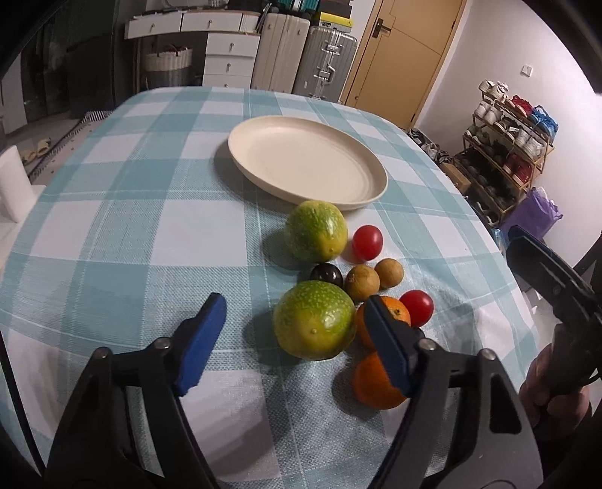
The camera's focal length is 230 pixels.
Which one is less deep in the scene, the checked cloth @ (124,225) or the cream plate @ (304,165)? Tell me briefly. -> The checked cloth is closest.
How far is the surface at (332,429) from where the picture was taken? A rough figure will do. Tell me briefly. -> 105 millimetres or so.
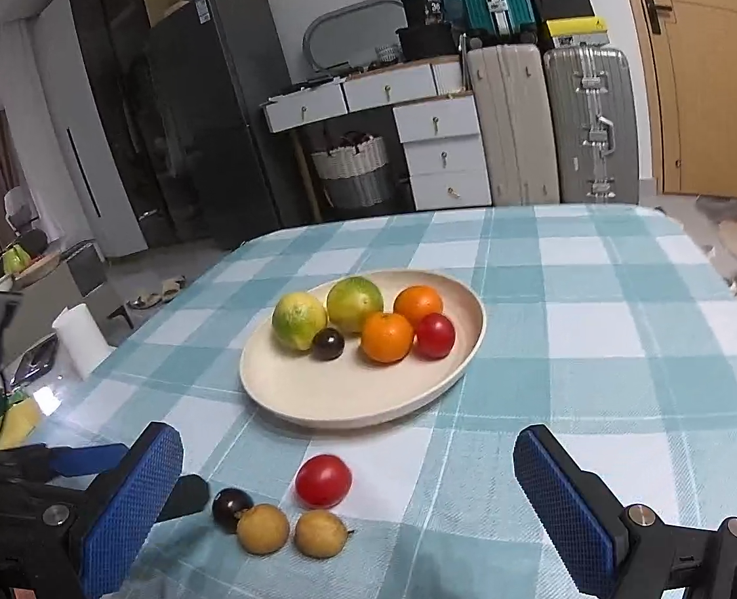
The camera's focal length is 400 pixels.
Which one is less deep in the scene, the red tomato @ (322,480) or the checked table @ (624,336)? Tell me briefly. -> The red tomato is closest.
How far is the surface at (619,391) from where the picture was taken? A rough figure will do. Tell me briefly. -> 223 millimetres or so.
